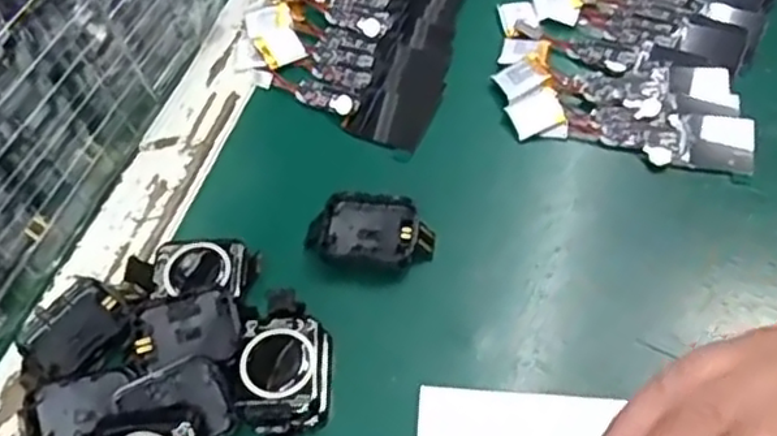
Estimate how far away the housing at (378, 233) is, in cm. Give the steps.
Endpoints: (308, 226), (435, 240)
Physical size ≈ 5.6 cm
Size in pixels = √((435 − 308)² + (240 − 226)²) = 128 px
Focal length ≈ 780 px
Distance from the camera = focal length × physical size ÷ size in pixels = 780 × 5.6 ÷ 128 = 34.1 cm
